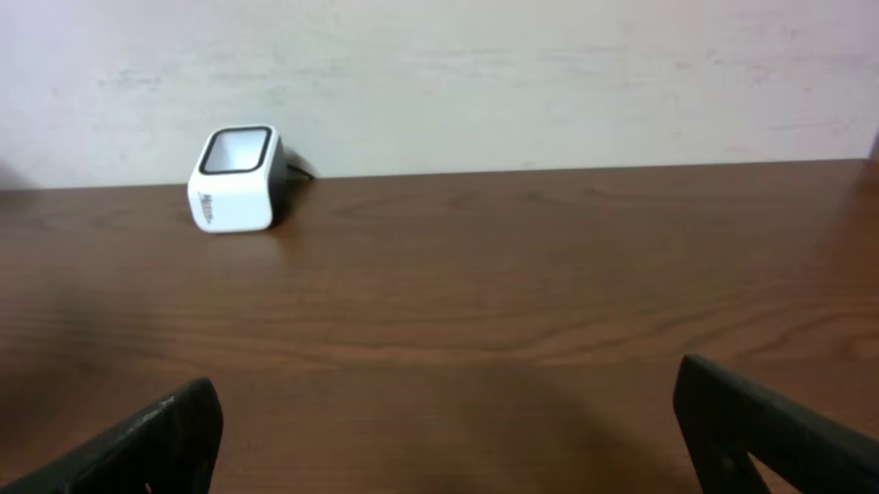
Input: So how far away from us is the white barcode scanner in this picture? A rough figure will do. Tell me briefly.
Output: It's roughly 47 centimeters from the lens.
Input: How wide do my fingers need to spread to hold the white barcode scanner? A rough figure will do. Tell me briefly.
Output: 10 centimeters or so.
